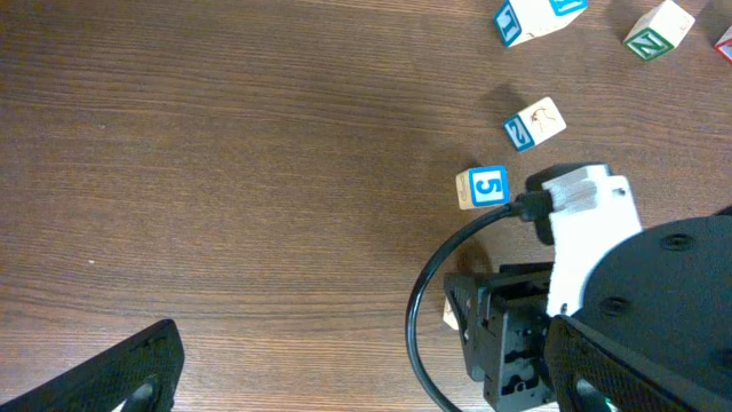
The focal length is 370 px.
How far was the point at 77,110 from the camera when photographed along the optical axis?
0.981ft

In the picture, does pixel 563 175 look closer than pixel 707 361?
No

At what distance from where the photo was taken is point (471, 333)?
220mm

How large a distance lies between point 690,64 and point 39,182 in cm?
57.4

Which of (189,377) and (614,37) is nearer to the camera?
(189,377)

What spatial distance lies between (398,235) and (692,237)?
8.46 inches

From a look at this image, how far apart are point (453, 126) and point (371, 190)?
9.1 cm

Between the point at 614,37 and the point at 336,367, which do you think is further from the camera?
the point at 614,37

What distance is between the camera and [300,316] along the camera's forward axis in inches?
11.79

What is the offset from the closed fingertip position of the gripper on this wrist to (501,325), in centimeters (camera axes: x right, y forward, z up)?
(6.9, 9.1, -2.6)

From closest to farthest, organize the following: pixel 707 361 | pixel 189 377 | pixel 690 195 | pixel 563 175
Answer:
pixel 707 361, pixel 563 175, pixel 189 377, pixel 690 195

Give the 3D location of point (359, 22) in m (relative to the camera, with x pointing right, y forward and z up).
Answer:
(-0.007, 0.321, 0.160)

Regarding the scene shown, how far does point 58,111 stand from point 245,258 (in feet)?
0.63

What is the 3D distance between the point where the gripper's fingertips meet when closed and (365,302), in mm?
213

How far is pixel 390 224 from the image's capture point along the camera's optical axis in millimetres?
310

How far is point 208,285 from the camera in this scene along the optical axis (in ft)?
0.97

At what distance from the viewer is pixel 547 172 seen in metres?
0.20

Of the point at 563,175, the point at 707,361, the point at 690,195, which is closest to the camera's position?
the point at 707,361

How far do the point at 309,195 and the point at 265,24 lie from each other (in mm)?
151

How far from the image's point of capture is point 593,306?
0.11 meters

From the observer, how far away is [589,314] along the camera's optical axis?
0.11 m

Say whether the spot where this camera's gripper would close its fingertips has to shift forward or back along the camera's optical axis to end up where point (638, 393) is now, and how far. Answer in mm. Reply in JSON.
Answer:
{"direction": "back", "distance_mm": 31}

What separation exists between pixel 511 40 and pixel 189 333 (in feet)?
1.18

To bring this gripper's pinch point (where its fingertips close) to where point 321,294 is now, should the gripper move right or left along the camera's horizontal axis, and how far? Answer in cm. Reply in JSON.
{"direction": "left", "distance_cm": 3.6}

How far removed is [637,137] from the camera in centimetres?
33.2

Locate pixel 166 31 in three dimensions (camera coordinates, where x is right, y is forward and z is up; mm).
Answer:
(-169, 309, 147)

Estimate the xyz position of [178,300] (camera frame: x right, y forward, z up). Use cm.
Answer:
(-15.0, 29.4, -7.4)
